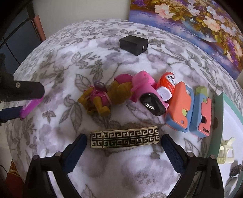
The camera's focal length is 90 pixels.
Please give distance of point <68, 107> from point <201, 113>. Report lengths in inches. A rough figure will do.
approx. 8 inches
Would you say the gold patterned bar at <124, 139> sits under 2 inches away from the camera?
no
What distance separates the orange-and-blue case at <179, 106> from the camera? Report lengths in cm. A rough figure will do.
approx. 11 centimeters
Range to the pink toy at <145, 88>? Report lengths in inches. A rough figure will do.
approx. 3 inches
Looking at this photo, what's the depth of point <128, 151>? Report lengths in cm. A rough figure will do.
approx. 11 centimeters
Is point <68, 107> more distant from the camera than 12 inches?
no
